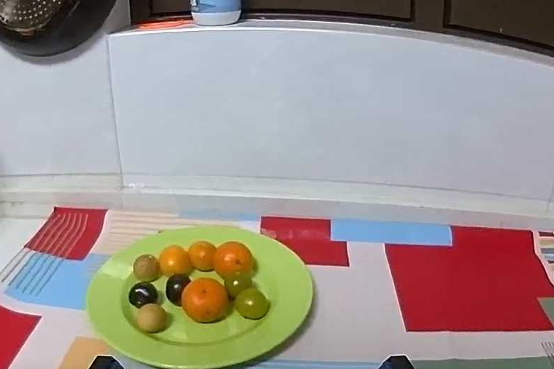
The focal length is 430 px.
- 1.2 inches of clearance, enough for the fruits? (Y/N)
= N.
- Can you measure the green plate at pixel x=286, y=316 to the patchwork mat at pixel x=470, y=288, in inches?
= 8.5
